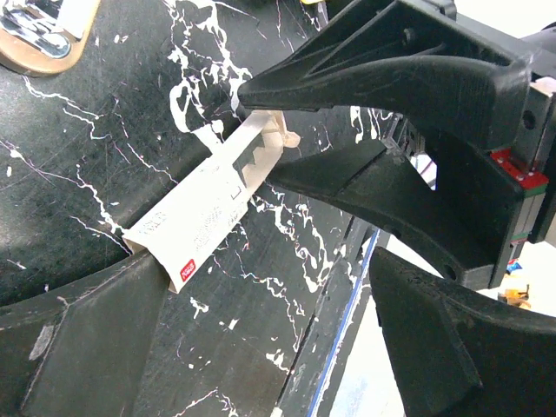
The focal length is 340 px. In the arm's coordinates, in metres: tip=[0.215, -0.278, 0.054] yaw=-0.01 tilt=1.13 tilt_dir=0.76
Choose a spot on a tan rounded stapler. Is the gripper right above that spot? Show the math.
Tan rounded stapler: at (43, 32)
Where the gripper would land: (201, 239)
Gap right in the image ≈ -0.069 m
Gap up in the image ≈ 0.077 m
Image right, in the arm's axes = (cos(yaw), sin(yaw)) = (cos(-0.01), sin(-0.01)) = (1.000, -0.010)
Image up, in the arm's axes = (-sin(yaw), cos(yaw)) = (0.010, 1.000)
Move = gap right × image right + gap up × image up = -0.069 × (1.000, -0.010) + 0.077 × (0.010, 1.000) = (-0.068, 0.078) m
New position = tip + move = (0.215, -0.278) + (-0.068, 0.078) = (0.147, -0.200) m
Distance to move = √((-0.068)² + 0.078²) = 0.103 m
Lined up (within 0.02 m)? 0.103 ≥ 0.02, so no
